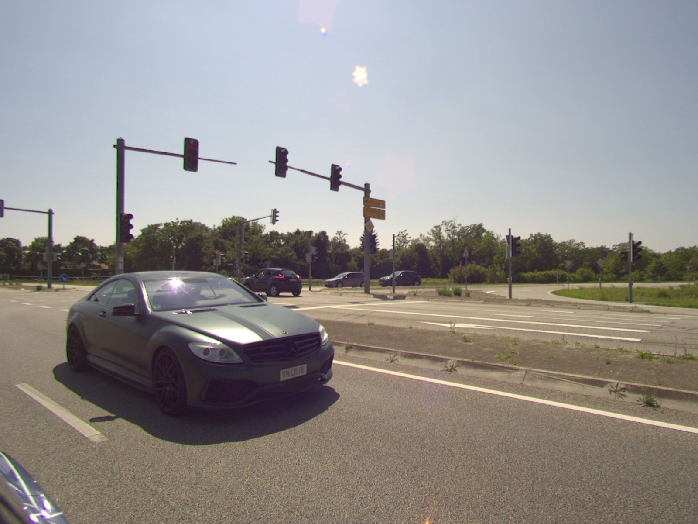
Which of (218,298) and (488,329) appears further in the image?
(488,329)

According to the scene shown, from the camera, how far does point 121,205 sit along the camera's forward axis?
57.0 feet

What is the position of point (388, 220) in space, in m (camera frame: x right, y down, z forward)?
(2.40, -2.38, 25.94)

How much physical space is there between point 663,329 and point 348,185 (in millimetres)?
17951

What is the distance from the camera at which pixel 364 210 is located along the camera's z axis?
25544 mm

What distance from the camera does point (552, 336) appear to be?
27.5 ft

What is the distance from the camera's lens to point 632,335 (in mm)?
8384

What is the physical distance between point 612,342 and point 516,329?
1.99m

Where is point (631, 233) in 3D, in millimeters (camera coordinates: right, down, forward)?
(15906, -1571, 23970)

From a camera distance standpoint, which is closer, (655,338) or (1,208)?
(655,338)

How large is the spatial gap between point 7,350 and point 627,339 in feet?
36.9

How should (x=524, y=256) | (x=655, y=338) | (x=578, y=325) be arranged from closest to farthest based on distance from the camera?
(x=655, y=338) → (x=578, y=325) → (x=524, y=256)

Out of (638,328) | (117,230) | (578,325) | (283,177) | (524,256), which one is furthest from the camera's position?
(524,256)

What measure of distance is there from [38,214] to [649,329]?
134 ft

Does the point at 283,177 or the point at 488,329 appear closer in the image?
the point at 488,329

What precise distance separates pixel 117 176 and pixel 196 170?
3.14 metres

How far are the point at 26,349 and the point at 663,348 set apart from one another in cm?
1121

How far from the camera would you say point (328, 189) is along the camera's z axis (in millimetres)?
23549

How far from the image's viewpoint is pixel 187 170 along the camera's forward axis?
62.8ft

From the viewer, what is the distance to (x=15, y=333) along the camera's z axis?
10205 millimetres

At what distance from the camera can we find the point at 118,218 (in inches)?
680

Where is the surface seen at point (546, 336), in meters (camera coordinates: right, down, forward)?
(3.90, 1.41, 8.45)

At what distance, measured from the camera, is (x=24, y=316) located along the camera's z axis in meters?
14.2
